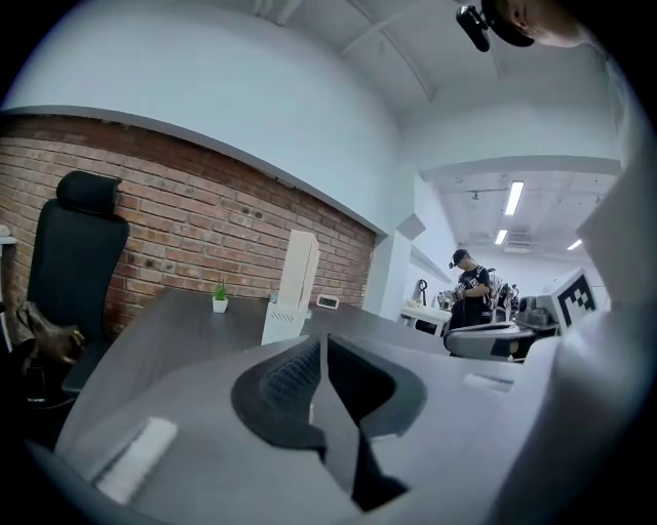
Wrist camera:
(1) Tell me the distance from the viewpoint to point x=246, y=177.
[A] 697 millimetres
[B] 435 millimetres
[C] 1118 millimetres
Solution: A
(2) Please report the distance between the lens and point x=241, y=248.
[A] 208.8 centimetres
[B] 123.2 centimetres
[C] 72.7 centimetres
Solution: C
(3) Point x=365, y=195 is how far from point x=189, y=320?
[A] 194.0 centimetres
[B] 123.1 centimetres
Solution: B
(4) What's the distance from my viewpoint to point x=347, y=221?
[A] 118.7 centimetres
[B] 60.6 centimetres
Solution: A
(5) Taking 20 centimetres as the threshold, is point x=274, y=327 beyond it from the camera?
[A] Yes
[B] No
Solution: A
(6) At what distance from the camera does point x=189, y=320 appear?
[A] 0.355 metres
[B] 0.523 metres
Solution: A
